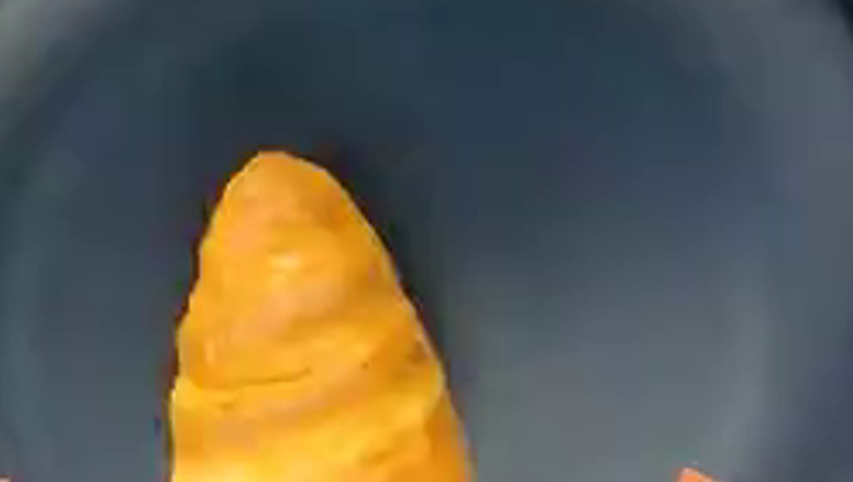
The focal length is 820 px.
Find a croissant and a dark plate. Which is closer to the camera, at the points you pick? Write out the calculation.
Croissant: pixel (321, 432), depth: about 16.2 cm
Dark plate: pixel (658, 173), depth: about 18.4 cm
Depths: 16.2 < 18.4
Closer to the camera: croissant
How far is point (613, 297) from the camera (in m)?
0.196
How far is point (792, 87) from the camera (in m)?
0.172
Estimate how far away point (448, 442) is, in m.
0.175
